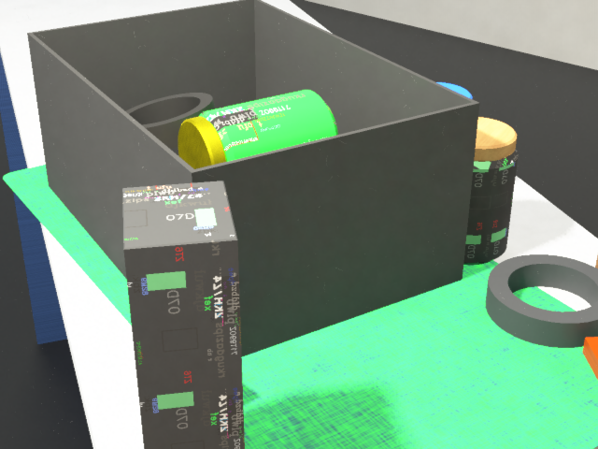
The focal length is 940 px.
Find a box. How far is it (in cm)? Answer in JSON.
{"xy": [185, 314], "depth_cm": 51.9}
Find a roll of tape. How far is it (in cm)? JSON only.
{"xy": [540, 320], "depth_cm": 74.9}
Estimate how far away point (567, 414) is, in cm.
68.4
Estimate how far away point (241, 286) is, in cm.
71.4
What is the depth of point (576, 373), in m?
0.727
